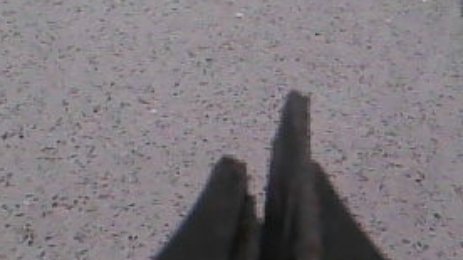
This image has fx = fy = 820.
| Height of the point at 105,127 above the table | 0.000 metres |
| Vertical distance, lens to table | 0.265 metres |
